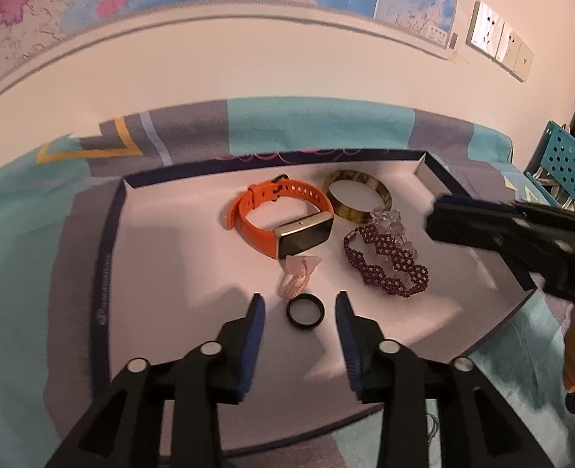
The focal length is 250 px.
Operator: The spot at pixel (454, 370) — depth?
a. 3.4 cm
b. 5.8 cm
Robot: b
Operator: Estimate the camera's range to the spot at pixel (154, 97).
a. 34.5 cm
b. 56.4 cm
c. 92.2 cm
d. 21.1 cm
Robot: d
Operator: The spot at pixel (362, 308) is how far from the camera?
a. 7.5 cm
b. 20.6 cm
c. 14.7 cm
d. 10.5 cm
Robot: c
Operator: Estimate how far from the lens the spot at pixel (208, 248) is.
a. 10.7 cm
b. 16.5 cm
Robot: b
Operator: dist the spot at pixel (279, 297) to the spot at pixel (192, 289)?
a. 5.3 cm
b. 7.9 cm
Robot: a
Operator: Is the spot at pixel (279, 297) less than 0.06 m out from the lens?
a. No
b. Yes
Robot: a
